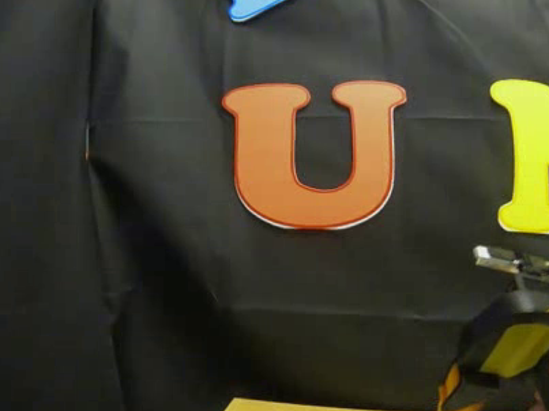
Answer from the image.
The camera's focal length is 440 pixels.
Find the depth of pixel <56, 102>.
Approximately 29.2 inches.
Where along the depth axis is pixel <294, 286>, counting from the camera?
28.9 inches from the camera.
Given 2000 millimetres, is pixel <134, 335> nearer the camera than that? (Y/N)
Y.
